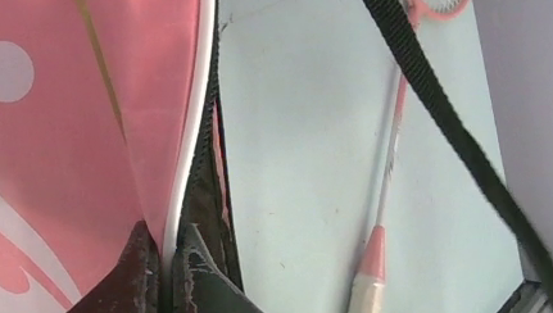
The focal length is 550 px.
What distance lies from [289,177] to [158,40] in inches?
12.13

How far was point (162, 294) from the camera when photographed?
97 millimetres

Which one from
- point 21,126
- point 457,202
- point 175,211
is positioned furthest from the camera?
point 457,202

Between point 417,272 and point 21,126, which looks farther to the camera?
point 417,272

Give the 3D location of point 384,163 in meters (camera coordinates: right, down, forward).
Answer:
(0.093, 0.007, 0.521)

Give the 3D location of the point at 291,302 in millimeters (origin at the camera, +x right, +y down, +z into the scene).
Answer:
(10, 111, 426)

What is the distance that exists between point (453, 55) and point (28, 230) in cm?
52.7

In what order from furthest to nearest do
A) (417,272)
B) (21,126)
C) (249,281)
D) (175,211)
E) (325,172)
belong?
(417,272), (325,172), (249,281), (21,126), (175,211)

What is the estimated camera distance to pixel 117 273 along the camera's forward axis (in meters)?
0.101

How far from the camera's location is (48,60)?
6.72 inches

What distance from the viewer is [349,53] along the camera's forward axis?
49.0 cm

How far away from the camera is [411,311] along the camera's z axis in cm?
54.8

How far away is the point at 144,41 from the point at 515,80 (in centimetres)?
66.9

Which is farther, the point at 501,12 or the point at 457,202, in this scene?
the point at 501,12

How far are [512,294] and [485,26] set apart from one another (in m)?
0.324

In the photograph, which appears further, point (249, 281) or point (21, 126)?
point (249, 281)

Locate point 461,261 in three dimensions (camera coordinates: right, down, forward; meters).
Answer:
(0.190, 0.111, 0.622)

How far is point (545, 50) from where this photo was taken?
0.692 metres

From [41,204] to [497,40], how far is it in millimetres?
650

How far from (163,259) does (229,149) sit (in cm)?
27.5

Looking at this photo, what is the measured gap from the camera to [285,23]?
1.416ft

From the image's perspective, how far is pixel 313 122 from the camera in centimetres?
45.2

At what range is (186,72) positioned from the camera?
0.118 metres
